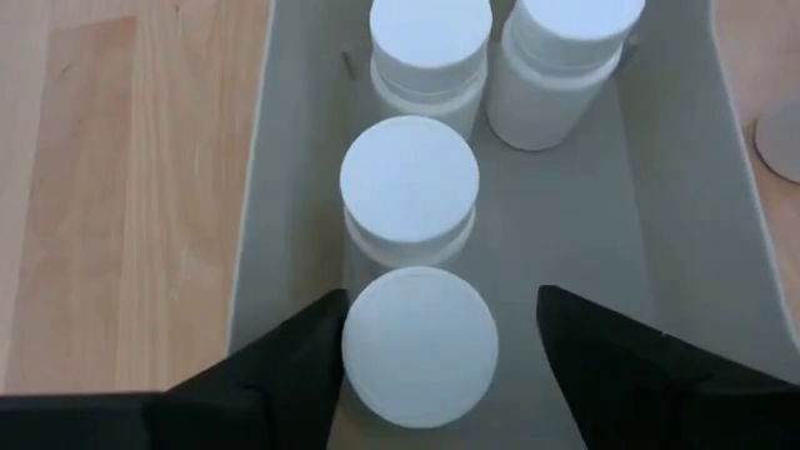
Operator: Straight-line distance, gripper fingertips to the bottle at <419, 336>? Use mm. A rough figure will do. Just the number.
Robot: 26
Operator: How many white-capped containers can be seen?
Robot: Four
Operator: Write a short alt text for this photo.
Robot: A black gripper reaches into a grey bin holding white bottles with round lids.
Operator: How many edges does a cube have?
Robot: 12 edges
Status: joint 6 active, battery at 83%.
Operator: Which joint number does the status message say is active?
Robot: Joint 6
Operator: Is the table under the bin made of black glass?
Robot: No, the surface under the bin looks like light-coloured wood.
